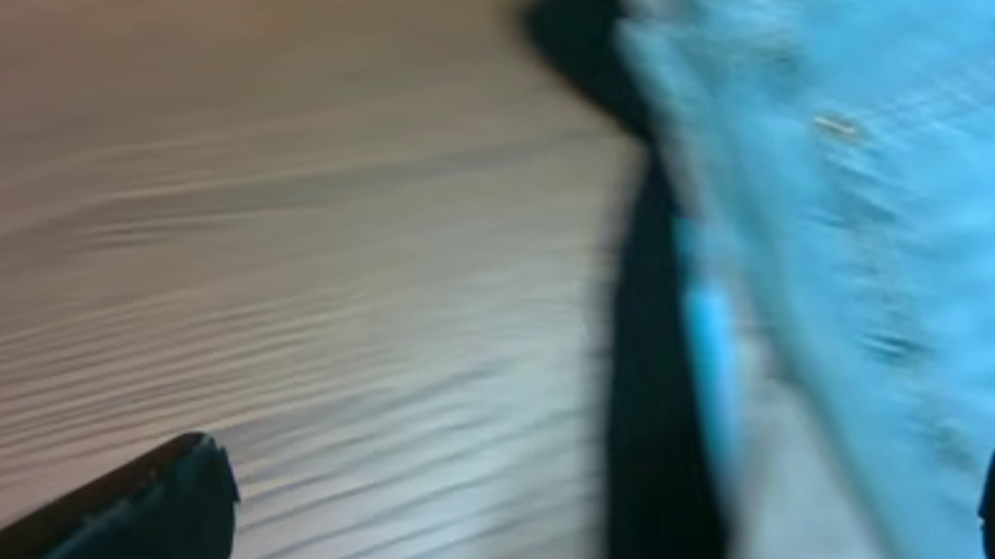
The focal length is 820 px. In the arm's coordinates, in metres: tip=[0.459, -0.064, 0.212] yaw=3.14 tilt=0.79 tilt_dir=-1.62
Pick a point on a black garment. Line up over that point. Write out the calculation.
Black garment: pixel (660, 510)
Going straight down, the gripper lands at: (581, 486)
Gap right in the picture ≈ 0.028 m
Gap up in the picture ≈ -0.008 m
Picture right, in the arm's axes = (cos(yaw), sin(yaw)) = (cos(3.14), sin(3.14)) = (-1.000, 0.002)
Picture up, in the arm's axes = (-sin(yaw), cos(yaw)) = (-0.002, -1.000)
Move = gap right × picture right + gap up × picture up = 0.028 × (-1.000, 0.002) + (-0.008) × (-0.002, -1.000) = (-0.028, 0.008) m
Target = tip + move = (0.459, -0.064) + (-0.028, 0.008) = (0.431, -0.056) m
Distance to move = √((-0.028)² + 0.008²) = 0.029 m
Lined up before the move (within 0.02 m)? 0.029 ≥ 0.02, so no
